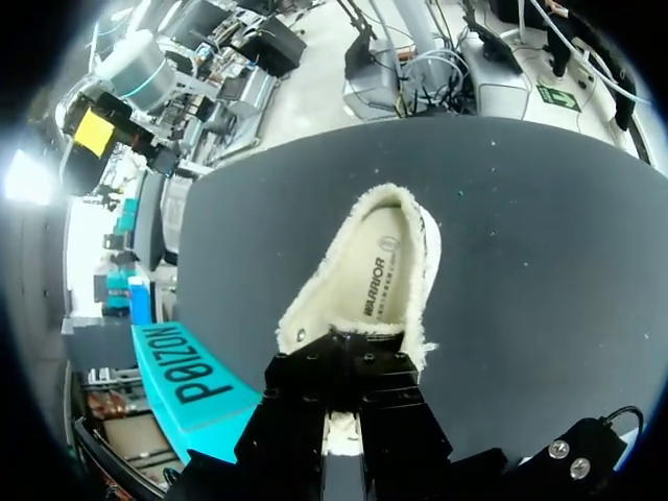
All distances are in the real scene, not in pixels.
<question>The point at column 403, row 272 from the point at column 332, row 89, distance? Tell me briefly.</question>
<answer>approx 1568 mm</answer>
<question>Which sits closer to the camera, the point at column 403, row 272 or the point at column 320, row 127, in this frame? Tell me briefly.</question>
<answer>Pretty sure it's the point at column 403, row 272.</answer>
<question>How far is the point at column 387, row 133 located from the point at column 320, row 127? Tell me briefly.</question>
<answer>Best guess: 1225 mm.</answer>
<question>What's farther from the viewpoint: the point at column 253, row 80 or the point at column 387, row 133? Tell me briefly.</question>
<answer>The farther one is the point at column 253, row 80.</answer>
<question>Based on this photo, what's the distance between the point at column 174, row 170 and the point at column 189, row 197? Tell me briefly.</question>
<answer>roughly 428 mm</answer>
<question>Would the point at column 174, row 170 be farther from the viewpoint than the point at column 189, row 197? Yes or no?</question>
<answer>No.</answer>
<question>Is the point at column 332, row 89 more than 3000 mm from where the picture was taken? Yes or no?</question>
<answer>No.</answer>
